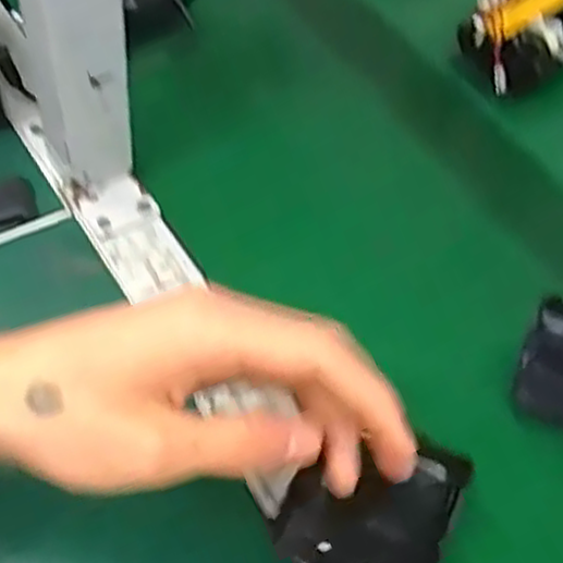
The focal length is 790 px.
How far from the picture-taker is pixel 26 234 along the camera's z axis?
1.431ft

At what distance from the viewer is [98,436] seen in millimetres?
246

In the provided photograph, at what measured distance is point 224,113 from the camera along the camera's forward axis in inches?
22.86

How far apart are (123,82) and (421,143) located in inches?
9.01

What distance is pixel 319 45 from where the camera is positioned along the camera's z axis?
0.576 m

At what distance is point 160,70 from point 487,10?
22.1 cm

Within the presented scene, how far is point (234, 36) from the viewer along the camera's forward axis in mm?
582

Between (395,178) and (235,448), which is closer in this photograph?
(235,448)

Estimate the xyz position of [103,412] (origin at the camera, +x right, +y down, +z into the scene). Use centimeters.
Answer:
(-5.6, 4.1, 24.4)

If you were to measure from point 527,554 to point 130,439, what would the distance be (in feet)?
1.129

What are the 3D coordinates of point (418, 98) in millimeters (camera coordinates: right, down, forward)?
(90, -120, 559)

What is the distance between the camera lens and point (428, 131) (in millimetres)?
558

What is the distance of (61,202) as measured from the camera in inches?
17.59

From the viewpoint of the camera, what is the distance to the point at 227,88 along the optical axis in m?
0.583

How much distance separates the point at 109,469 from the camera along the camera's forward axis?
250mm

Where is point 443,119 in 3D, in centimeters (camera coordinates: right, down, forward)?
(10.6, -10.5, 55.5)

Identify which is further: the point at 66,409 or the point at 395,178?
the point at 395,178

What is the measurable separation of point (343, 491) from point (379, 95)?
0.344 meters

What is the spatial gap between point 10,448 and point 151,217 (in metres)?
0.221

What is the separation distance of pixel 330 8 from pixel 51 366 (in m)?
0.402

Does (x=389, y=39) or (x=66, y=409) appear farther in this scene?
(x=389, y=39)
